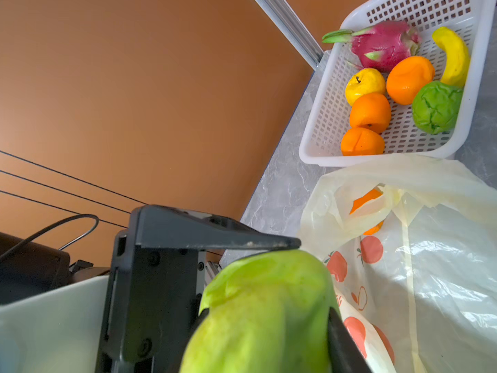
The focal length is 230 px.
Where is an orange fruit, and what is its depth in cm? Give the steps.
Location: (361, 141)
Edges: (341, 141), (383, 140)
Size in pixels = √((383 − 341)² + (141 − 140)²) = 42 px
True size ≈ 7.1 cm
Distance = focal length × true size ÷ size in pixels = 230 × 7.1 ÷ 42 = 38.9 cm
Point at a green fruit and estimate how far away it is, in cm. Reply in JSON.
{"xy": [437, 101], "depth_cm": 33.8}
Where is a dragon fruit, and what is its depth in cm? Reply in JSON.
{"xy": [384, 43], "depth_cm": 44.1}
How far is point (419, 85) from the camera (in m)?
0.391
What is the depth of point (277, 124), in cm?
76.6
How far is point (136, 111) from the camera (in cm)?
56.4
